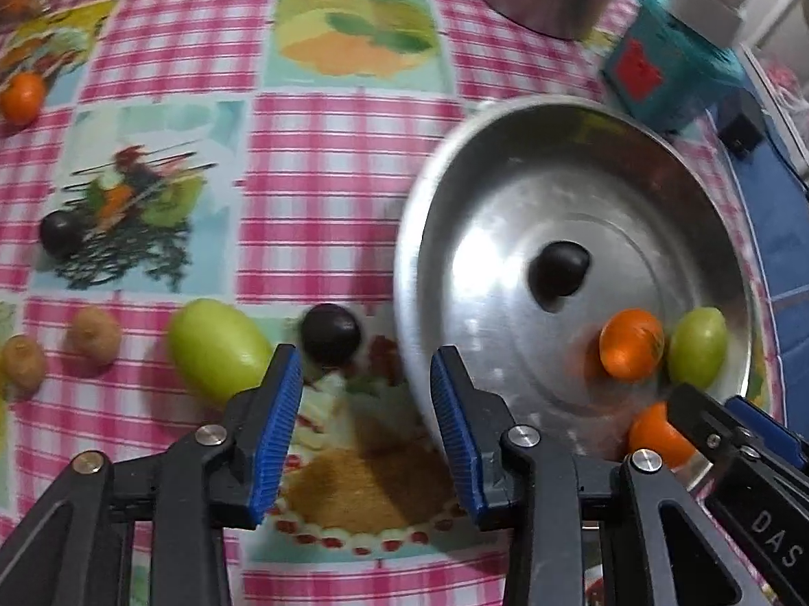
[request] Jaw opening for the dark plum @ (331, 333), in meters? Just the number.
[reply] 0.026
